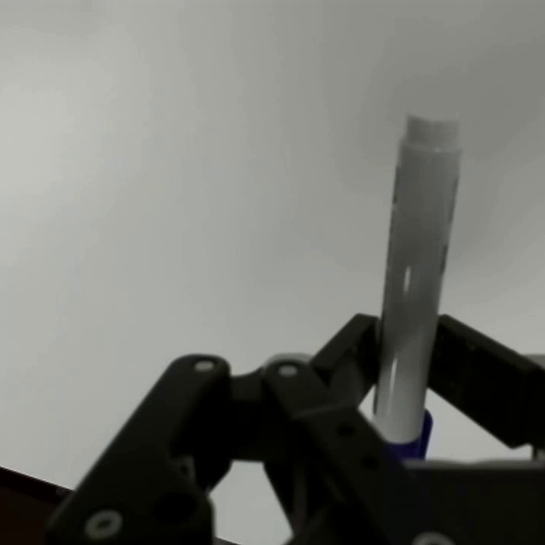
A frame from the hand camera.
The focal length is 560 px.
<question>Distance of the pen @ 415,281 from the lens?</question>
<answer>147 millimetres.</answer>
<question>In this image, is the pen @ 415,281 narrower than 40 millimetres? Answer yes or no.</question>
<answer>Yes.</answer>
